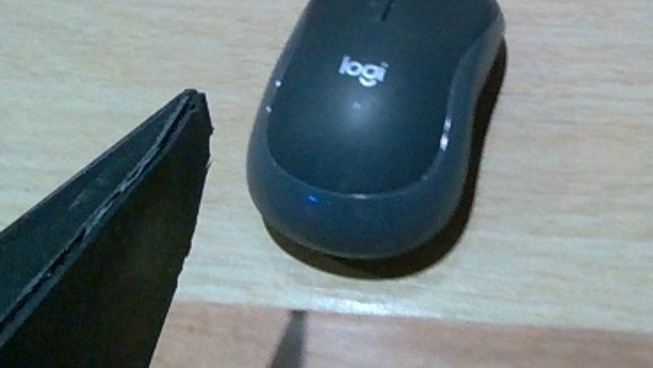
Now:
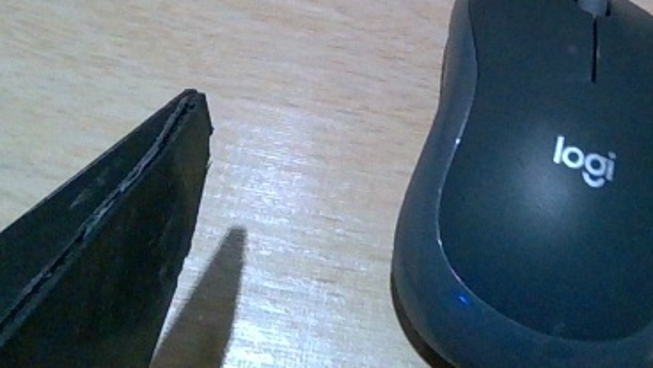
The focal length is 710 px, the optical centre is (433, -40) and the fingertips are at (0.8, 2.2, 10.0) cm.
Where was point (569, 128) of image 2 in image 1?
[355, 51]
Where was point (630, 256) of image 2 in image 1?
[398, 131]
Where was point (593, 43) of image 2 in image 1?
out of view
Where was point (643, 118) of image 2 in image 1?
[415, 39]
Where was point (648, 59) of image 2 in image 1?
[436, 3]
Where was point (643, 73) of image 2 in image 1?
[428, 12]
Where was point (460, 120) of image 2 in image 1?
[284, 65]
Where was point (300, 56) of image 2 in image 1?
[207, 54]
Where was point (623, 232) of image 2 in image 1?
[392, 114]
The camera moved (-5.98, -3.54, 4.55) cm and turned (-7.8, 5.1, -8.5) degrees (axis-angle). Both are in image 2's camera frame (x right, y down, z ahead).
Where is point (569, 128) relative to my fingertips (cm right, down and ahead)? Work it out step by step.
Match in image 1: (355, 51)
Lens distortion: small
Corrected for the turn = (355, 51) rotated by (7.8, -5.1, 8.5) degrees = (286, -63)
Parallax in x = 286 − 569 = -283 px
Pixels from centre = 286 − 433 = -147 px
Depth = (focal length × move right − pixels from centre × move ahead) / parallax = (710 × (-5.98) − (-147) × 4.55) / (-283) = (-4245.8 − (-668.85)) / (-283) = -3576.95 / (-283) = 12.6 cm
Right of the camera = (x − centre x) × depth / focal length = (569 − 433) × 12.6 / 710 = 2.4 cm
Down from the camera = (y − centre y) × depth / focal length = (128 − (-40)) × 12.6 / 710 = 3.0 cm
Offset = (right, down, depth) − fingertips = (2.4, 3.0, 12.6) − (0.8, 2.2, 10.0) = (1.6, 0.8, 2.6) cm
If I closed now, would that point be between the fingertips? no
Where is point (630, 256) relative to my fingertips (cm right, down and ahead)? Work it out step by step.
Match in image 1: (398, 131)
Lens distortion: small
Corrected for the turn = (398, 131) rotated by (7.8, -5.1, 8.5) degrees = (318, 21)
Parallax in x = 318 − 630 = -312 px
Pixels from centre = 318 − 433 = -115 px
Depth = (focal length × move right − pixels from centre × move ahead) / parallax = (710 × (-5.98) − (-115) × 4.55) / (-312) = (-4245.8 − (-523.25)) / (-312) = -3722.55 / (-312) = 11.9 cm
Right of the camera = (x − centre x) × depth / focal length = (630 − 433) × 11.9 / 710 = 3.3 cm
Down from the camera = (y − centre y) × depth / focal length = (256 − (-40)) × 11.9 / 710 = 5.0 cm
Offset = (right, down, depth) − fingertips = (3.3, 5.0, 11.9) − (0.8, 2.2, 10.0) = (2.5, 2.8, 1.9) cm
If I closed now, would that point be between the fingertips? no
